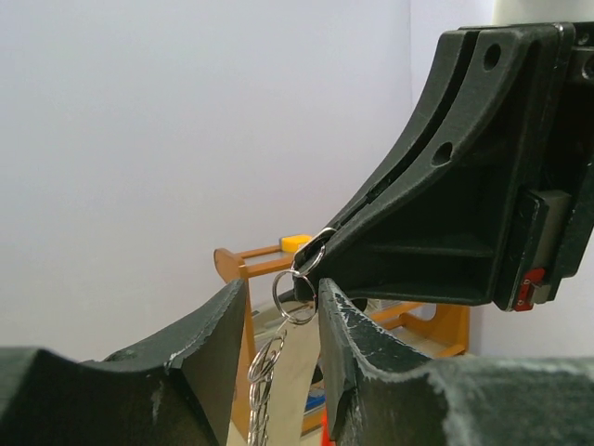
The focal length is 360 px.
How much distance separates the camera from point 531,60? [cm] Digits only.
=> 10.6
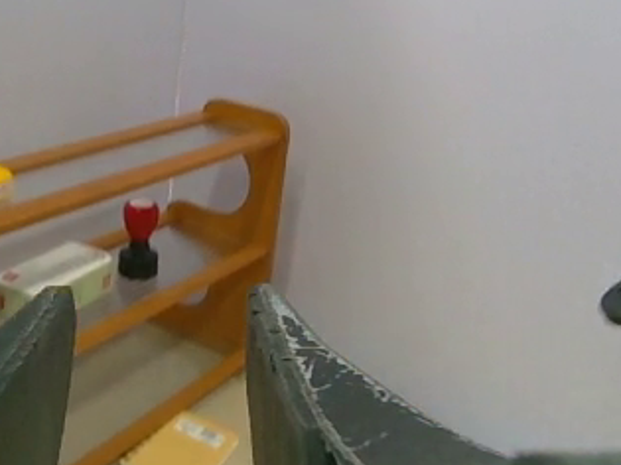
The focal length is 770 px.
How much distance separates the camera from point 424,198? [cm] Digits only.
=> 83.3
